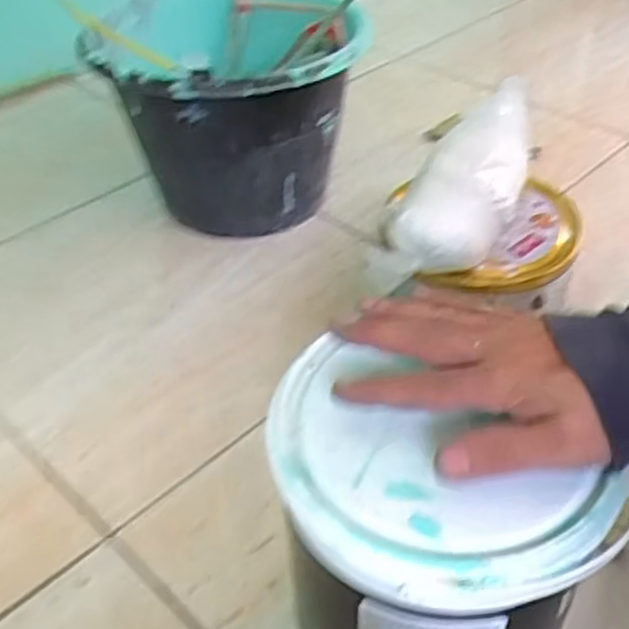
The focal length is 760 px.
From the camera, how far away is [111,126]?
1.043 metres

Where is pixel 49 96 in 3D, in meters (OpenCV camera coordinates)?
(-0.386, -0.318, 1.120)

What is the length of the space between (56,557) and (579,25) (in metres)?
1.234

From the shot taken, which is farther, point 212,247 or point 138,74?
point 212,247

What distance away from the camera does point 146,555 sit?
54.0 cm

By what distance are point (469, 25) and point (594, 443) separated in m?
1.157

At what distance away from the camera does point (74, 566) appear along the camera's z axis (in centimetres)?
54.5

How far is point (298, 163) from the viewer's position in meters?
0.790

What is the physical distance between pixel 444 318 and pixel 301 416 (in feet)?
0.297

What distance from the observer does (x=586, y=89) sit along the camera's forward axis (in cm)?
111.2

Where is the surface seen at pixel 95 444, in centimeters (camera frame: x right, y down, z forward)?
(-17.7, 10.5, 62.0)

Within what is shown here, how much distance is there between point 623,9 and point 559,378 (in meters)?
1.267

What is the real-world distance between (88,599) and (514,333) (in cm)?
35.1

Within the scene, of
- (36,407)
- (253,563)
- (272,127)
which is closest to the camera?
(253,563)

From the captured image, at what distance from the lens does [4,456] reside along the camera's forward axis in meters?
0.612

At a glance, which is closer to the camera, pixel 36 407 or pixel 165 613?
pixel 165 613

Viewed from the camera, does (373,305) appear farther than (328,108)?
No

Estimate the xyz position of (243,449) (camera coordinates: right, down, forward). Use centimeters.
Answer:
(-5.5, 10.5, 59.1)

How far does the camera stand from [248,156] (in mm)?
754

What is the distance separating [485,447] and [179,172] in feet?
1.718

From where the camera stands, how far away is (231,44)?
907mm

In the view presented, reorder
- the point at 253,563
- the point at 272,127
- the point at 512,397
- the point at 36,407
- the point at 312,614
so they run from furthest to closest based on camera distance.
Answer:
1. the point at 272,127
2. the point at 36,407
3. the point at 253,563
4. the point at 312,614
5. the point at 512,397

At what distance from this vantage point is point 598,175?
918mm
